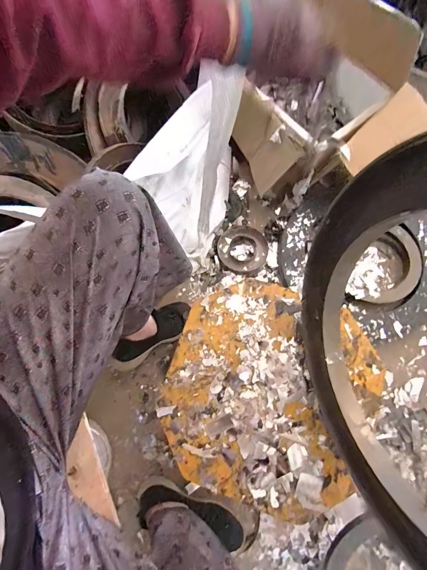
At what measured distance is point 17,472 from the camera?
31.5 cm

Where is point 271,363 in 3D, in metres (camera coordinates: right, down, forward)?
(0.104, 0.139, 0.516)

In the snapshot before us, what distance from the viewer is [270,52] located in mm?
318

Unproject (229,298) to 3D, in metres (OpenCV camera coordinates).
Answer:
(0.032, 0.026, 0.554)

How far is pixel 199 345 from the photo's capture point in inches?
20.93

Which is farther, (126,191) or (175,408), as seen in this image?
(175,408)

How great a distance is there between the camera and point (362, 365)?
0.514m

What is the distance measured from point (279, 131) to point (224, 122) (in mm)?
261

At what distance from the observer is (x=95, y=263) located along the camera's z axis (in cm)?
35.6

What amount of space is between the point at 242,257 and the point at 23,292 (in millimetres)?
614

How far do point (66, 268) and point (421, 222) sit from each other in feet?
3.066

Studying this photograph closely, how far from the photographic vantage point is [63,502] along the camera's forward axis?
0.375m

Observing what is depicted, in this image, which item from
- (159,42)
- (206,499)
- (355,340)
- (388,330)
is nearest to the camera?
(159,42)

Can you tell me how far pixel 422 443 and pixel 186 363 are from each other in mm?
637

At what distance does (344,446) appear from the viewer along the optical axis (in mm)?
458

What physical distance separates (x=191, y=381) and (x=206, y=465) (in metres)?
0.134

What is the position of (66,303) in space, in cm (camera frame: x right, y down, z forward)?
(-18.3, 2.3, 35.9)

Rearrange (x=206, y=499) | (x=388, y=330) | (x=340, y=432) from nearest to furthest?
(x=340, y=432) < (x=206, y=499) < (x=388, y=330)

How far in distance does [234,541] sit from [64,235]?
2.427 feet

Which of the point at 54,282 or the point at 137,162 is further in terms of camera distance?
the point at 137,162

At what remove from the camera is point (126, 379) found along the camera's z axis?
0.790 metres

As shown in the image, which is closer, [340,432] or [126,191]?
[126,191]

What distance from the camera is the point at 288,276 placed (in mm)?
807
